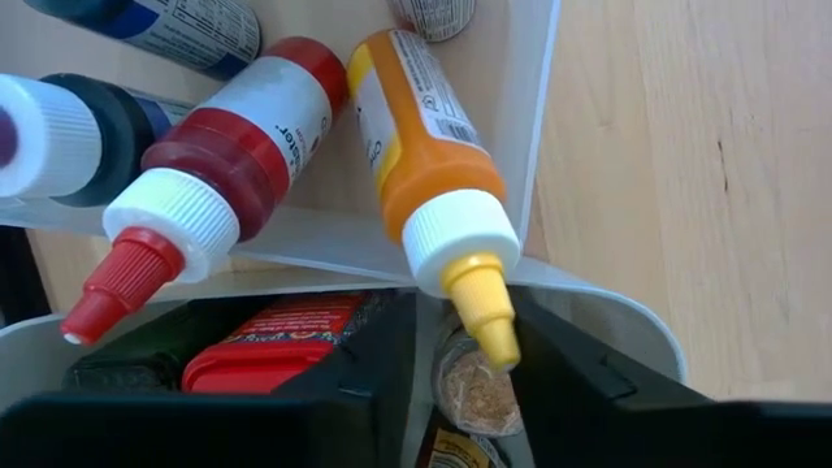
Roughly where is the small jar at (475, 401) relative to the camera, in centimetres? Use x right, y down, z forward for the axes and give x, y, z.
(1.7, 5.0, 12.9)
